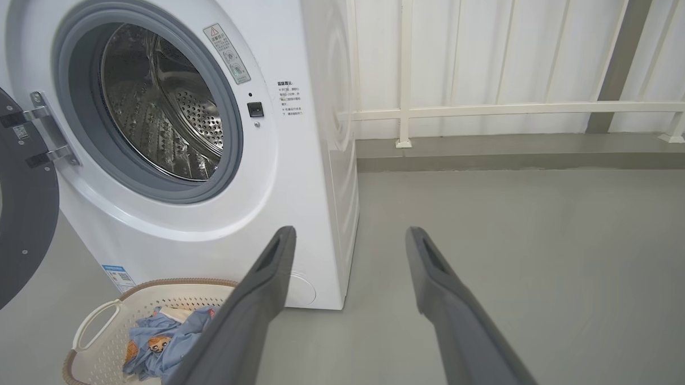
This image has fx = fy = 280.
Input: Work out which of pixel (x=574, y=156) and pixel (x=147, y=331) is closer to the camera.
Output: Pixel (x=147, y=331).
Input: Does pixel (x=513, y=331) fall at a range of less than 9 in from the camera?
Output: No.
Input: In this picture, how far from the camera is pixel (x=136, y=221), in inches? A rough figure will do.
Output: About 22 in.
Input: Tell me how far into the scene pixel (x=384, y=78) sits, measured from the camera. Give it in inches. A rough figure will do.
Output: About 45 in.
